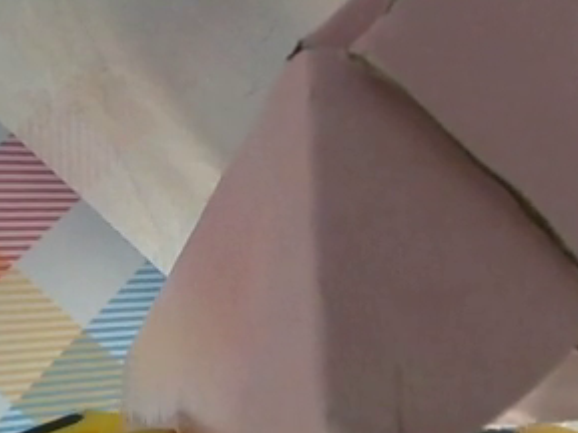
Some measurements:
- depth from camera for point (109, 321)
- 75.6 cm
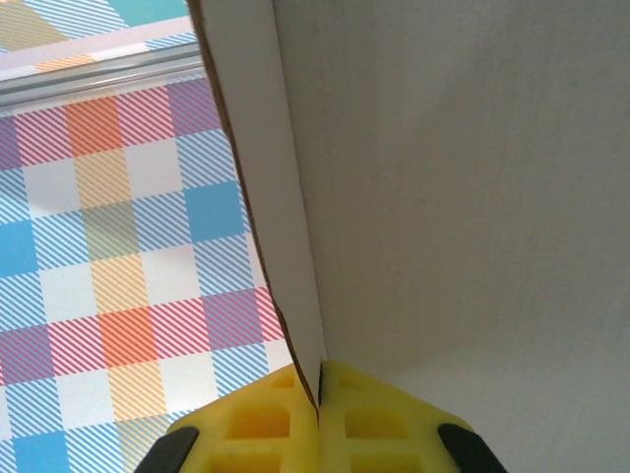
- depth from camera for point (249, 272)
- 61.4 cm
